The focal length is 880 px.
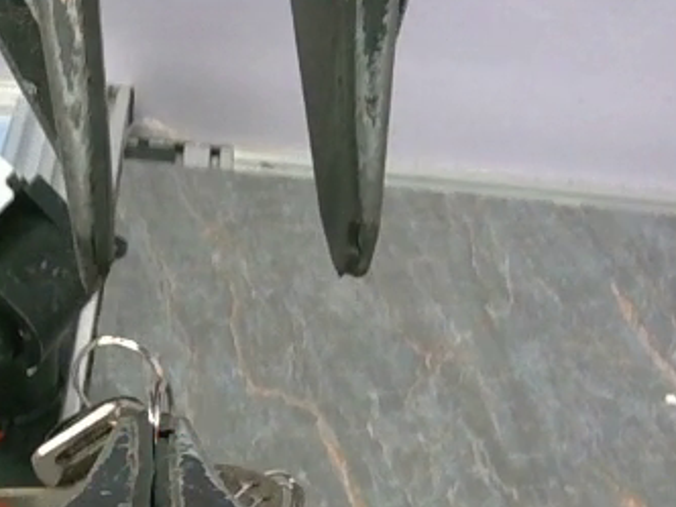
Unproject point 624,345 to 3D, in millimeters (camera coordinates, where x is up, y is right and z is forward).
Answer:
(-64, 190, 644)

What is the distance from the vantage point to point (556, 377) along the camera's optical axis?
61.2 centimetres

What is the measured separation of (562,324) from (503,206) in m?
0.117

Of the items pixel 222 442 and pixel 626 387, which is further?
pixel 626 387

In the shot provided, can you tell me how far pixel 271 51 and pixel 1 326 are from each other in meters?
0.386

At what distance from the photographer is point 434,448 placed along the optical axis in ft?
1.804

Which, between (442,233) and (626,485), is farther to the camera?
(442,233)

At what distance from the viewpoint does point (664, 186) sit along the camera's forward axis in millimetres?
822

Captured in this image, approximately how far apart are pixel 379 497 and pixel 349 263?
402 millimetres

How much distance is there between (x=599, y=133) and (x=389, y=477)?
0.399 metres

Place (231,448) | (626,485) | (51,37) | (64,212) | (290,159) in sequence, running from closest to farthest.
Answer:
(51,37) → (64,212) → (231,448) → (626,485) → (290,159)

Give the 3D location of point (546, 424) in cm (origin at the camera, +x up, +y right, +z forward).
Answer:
(-10.9, 12.8, 58.3)

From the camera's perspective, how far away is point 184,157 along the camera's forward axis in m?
0.705

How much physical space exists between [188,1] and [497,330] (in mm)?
332

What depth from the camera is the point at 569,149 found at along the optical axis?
808mm

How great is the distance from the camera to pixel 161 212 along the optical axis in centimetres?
63.9

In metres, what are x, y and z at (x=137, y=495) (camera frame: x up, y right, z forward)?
(-0.029, -0.024, 0.100)

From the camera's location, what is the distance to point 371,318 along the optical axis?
61.2 cm

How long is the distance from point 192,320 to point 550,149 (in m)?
0.379

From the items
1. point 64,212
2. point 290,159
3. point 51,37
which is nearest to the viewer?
point 51,37

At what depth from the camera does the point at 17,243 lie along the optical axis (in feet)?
1.330

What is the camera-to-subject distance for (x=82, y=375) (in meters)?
0.520

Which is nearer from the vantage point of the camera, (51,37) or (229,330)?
(51,37)
